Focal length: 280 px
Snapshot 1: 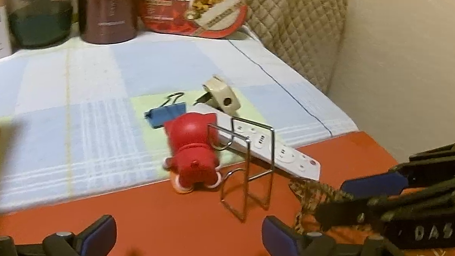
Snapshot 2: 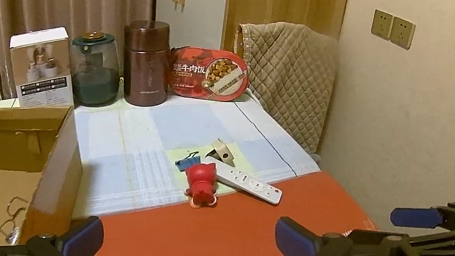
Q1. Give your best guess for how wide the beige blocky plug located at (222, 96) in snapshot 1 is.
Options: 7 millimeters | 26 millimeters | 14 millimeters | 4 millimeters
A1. 26 millimeters

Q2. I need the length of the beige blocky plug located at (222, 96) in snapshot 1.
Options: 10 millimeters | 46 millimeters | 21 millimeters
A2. 46 millimeters

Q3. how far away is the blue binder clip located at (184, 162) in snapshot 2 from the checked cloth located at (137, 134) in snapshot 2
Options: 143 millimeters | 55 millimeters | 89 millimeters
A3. 143 millimeters

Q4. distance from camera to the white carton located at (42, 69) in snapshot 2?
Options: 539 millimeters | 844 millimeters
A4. 539 millimeters

